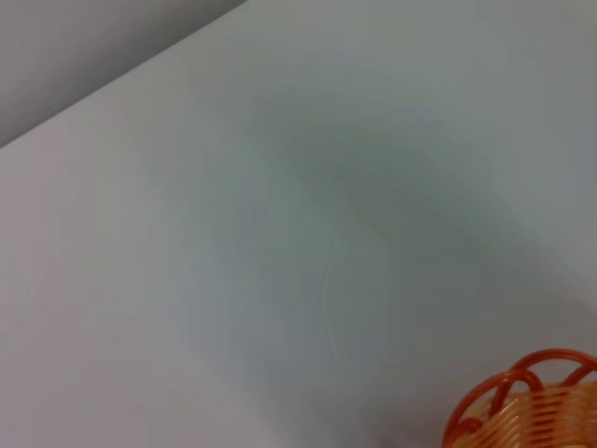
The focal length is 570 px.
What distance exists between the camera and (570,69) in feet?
1.046

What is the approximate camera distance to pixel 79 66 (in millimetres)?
308

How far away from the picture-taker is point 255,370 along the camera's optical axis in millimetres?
230

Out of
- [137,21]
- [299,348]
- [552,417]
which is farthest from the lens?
[137,21]

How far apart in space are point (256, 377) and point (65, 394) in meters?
0.074

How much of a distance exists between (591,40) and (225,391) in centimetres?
28.4

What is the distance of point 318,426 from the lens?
0.220m

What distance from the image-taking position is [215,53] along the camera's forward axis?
319mm

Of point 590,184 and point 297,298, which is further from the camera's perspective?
point 590,184

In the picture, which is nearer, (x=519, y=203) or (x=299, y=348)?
(x=299, y=348)

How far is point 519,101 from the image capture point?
1.005ft

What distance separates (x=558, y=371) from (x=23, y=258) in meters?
0.230

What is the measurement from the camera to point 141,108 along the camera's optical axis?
298mm

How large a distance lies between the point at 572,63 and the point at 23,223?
11.79 inches

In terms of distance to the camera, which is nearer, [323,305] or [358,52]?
[323,305]

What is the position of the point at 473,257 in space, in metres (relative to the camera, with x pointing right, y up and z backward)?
(0.082, -0.013, -0.258)

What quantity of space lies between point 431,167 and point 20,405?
209mm

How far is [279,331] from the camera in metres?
0.238

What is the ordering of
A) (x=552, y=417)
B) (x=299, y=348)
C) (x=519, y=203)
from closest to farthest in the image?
(x=552, y=417) → (x=299, y=348) → (x=519, y=203)

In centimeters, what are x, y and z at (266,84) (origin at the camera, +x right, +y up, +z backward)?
(-1.4, 7.8, -30.9)

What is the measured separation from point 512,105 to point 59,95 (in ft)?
0.798

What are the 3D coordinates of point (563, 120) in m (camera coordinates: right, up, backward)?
(0.142, 0.056, -0.300)

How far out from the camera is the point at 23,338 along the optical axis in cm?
23.5
